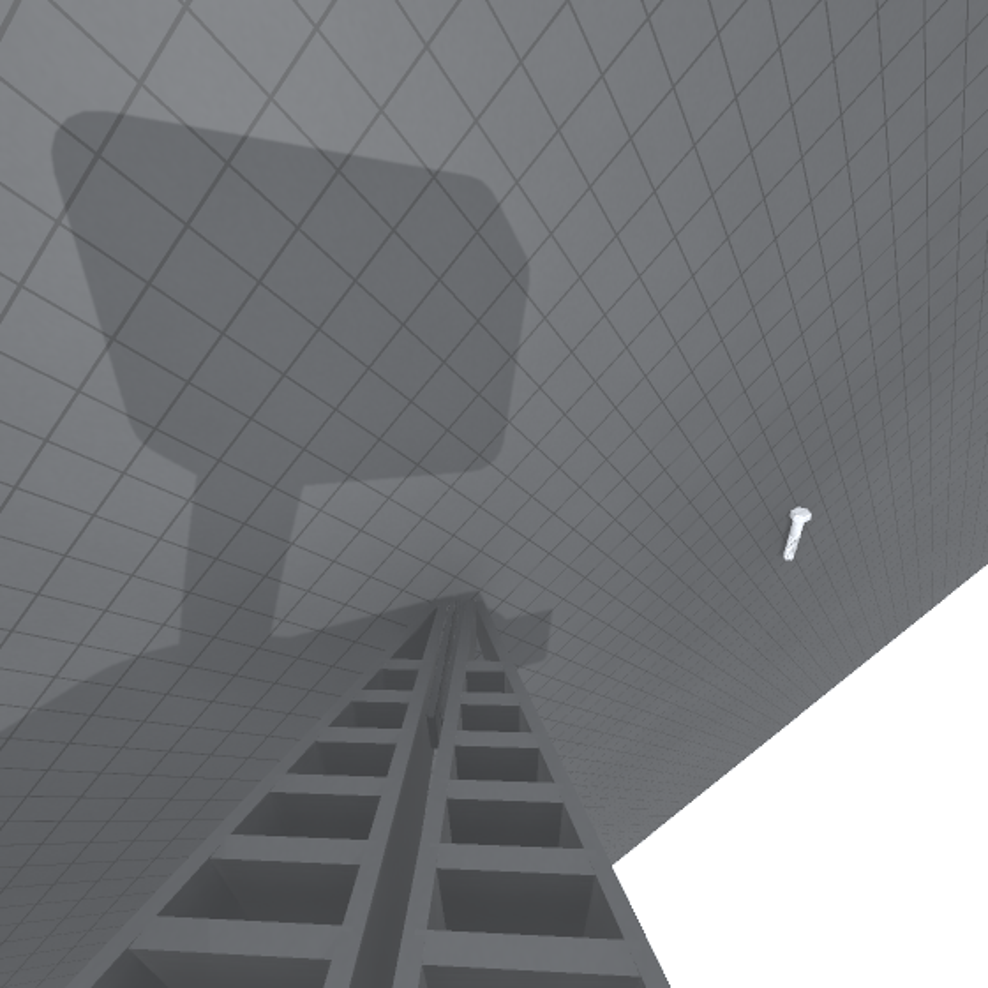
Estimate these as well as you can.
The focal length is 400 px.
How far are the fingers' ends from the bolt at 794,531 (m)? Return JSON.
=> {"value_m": 0.115}
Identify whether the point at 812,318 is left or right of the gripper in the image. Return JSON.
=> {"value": "right"}
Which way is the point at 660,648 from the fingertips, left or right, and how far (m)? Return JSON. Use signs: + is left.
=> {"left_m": -0.068}
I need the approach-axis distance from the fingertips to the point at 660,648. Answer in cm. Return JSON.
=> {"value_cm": 3.8}
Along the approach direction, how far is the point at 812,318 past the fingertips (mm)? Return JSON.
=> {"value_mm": 30}
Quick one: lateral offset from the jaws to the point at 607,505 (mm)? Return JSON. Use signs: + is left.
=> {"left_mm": -35}
